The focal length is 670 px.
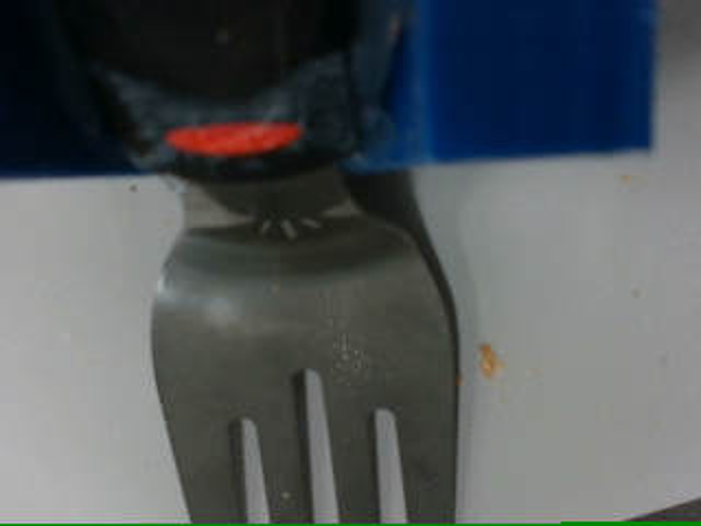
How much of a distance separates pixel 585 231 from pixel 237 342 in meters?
0.048

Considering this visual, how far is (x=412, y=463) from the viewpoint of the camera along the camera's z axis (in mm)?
104

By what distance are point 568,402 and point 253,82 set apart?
3.03 inches

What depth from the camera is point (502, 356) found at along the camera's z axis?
0.099 m

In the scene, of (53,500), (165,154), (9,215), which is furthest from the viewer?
(53,500)

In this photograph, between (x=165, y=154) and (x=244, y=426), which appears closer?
(x=165, y=154)

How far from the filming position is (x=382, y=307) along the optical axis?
3.37 inches

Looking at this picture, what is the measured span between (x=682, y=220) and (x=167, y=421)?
0.253 feet

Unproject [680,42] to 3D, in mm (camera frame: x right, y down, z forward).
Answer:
(38, -26, 80)

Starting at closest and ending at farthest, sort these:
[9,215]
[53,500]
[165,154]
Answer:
[165,154]
[9,215]
[53,500]

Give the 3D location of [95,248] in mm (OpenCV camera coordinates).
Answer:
(-36, -2, 91)

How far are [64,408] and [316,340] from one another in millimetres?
44

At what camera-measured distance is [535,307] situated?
9.5 centimetres

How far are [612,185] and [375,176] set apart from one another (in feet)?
0.101

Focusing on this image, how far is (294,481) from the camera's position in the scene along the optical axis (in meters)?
0.105

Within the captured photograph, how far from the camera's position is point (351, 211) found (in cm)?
7.8

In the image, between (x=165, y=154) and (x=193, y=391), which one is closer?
(x=165, y=154)

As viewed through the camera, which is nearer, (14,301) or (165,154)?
(165,154)

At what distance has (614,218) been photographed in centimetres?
9.0

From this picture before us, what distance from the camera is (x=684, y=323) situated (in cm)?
9.7

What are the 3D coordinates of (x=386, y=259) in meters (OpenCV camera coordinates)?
(0.003, 0.000, 0.082)

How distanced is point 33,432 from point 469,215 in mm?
74

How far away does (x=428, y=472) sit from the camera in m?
0.105
